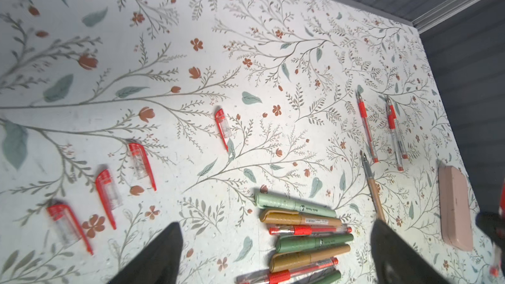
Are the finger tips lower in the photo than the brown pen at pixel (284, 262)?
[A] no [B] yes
A
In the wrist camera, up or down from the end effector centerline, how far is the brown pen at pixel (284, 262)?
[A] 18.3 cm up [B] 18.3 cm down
B
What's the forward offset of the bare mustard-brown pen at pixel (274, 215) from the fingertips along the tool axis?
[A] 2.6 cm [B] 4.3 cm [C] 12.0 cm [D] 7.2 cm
C
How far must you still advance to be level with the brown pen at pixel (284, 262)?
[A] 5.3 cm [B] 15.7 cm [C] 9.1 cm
C
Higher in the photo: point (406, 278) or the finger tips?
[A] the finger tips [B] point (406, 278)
A
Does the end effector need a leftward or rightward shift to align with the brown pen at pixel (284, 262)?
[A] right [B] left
A
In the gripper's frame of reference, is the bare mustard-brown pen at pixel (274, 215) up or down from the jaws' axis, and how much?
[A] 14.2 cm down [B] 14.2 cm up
A
